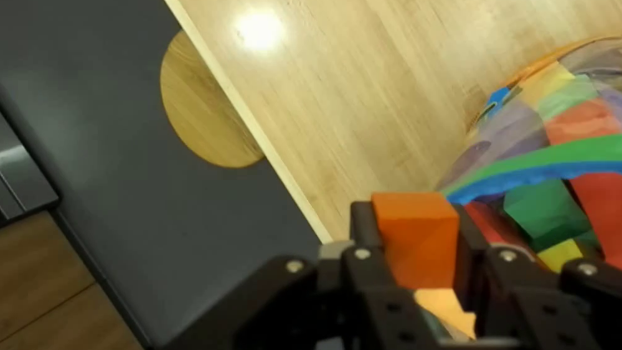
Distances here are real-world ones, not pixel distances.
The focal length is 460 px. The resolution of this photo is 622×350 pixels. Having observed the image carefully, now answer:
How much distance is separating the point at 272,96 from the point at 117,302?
239.0 centimetres

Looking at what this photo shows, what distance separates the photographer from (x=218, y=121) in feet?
3.486

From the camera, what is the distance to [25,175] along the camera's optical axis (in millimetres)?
2441

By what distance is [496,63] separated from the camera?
0.469m

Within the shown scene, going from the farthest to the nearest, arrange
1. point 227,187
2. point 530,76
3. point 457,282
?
point 227,187 > point 530,76 > point 457,282

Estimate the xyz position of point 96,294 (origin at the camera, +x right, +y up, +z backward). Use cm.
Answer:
(-114.4, -64.3, -247.6)

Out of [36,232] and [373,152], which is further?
[36,232]

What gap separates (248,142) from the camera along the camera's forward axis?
3.398 feet

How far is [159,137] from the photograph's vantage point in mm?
2123

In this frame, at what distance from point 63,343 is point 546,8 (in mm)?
2476

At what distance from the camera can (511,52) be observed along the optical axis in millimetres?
460

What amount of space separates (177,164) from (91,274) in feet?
2.975

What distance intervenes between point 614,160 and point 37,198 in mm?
2714

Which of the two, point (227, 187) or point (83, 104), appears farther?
point (83, 104)

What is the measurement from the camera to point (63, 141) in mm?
2413

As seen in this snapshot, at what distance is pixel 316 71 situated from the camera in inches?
21.99

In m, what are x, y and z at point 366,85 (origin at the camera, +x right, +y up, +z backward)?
(0.065, 0.106, -0.537)

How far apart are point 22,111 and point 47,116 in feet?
0.610

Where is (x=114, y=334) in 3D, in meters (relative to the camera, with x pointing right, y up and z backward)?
(-1.040, -0.847, -2.442)

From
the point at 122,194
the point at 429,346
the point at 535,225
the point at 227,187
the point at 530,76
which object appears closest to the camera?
the point at 429,346

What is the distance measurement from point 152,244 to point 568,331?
2455 mm

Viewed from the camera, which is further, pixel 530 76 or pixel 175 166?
pixel 175 166

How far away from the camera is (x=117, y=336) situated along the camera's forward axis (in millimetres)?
2450
